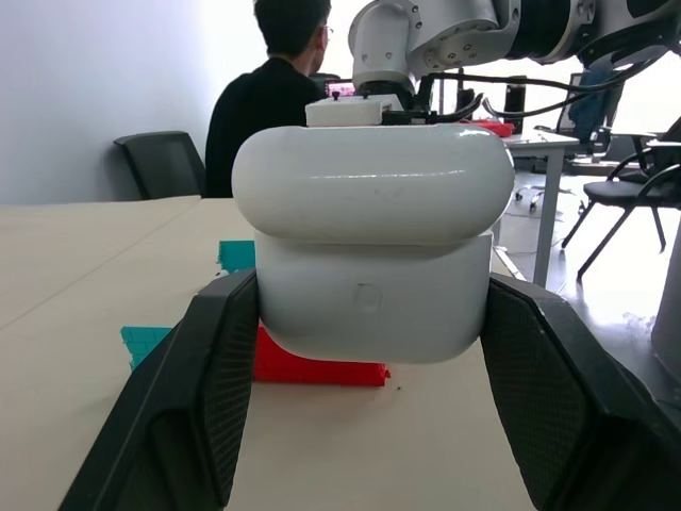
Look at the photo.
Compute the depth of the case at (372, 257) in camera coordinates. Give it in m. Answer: 0.083 m
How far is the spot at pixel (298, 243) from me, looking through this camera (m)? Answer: 0.084 m
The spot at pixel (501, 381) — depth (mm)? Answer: 84 mm
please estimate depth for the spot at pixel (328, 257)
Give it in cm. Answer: 8.4 cm
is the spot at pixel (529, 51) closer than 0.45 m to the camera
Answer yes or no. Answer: yes
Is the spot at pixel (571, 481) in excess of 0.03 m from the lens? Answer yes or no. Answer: yes
